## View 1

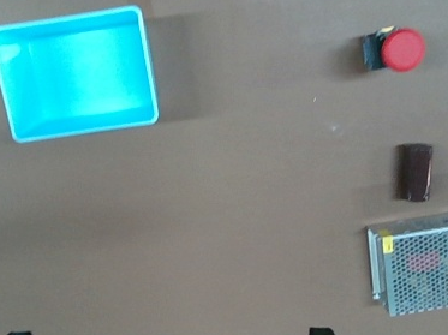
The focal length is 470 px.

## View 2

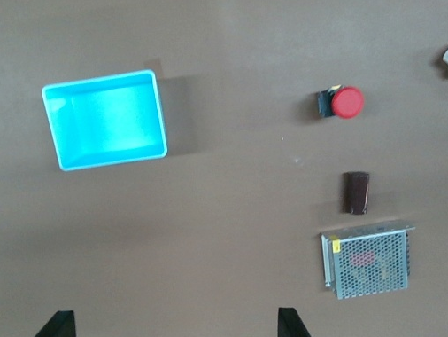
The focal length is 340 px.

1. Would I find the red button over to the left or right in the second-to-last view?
right
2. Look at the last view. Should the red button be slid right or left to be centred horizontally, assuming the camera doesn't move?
left
